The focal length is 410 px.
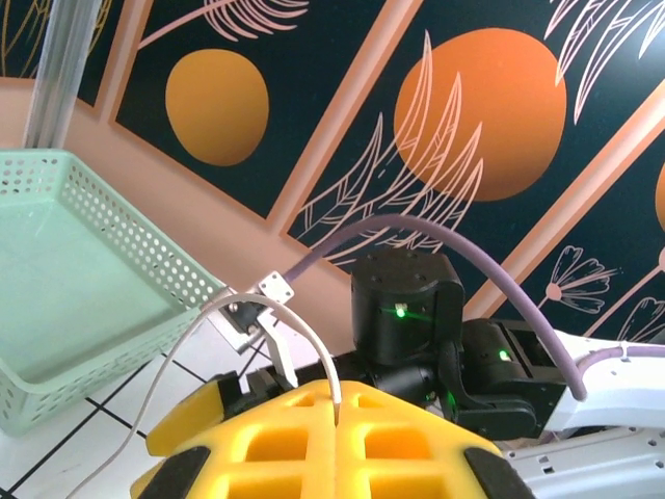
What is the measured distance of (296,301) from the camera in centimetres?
72.5

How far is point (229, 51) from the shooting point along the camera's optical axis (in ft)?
2.00

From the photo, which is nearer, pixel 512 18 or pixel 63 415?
pixel 63 415

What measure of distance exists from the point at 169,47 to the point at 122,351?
1.578 feet

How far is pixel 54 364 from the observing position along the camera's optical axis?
419 mm

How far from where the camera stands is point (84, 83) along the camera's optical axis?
68.1 centimetres

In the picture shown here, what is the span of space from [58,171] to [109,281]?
19.1 centimetres

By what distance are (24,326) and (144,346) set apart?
130 mm

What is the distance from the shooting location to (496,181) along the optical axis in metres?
0.59

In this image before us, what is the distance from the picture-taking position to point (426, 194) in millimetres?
618

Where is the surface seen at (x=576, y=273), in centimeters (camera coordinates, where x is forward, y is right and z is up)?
(60.8, 36.6, -3.3)

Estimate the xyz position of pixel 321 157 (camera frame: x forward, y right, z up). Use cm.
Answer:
(63.5, -1.4, 14.5)

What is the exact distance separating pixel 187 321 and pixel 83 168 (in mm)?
293

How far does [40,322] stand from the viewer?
44.7 cm

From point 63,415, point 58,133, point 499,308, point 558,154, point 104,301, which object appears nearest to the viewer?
point 63,415

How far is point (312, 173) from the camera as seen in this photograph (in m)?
0.65

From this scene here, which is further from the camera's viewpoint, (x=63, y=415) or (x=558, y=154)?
(x=558, y=154)
